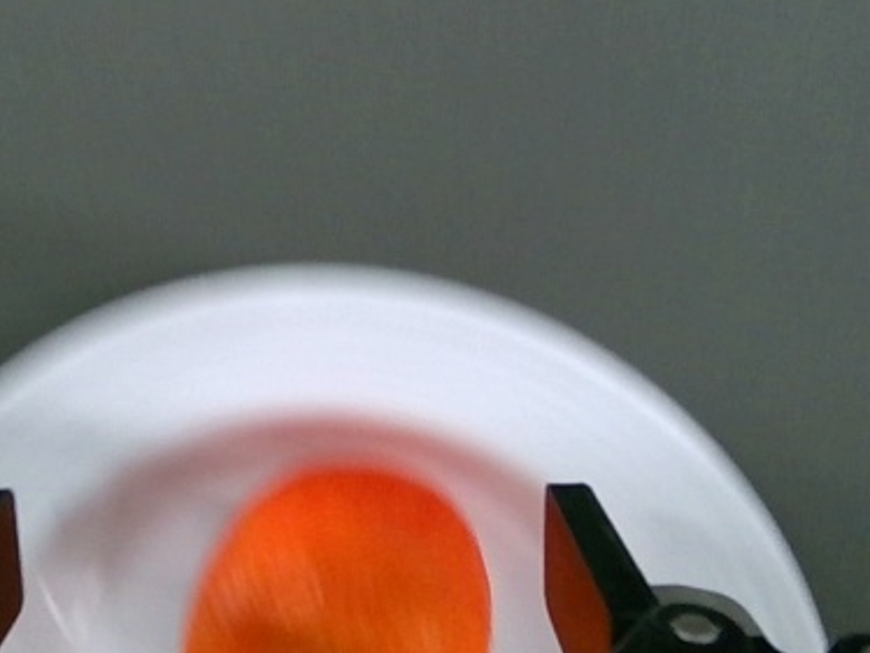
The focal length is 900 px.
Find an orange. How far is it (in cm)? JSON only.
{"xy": [338, 614], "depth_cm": 17.6}
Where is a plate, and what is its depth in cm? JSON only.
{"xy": [338, 335], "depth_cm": 19.9}
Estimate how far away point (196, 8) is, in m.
0.215
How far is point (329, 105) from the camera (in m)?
0.215
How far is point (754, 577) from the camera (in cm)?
19.8
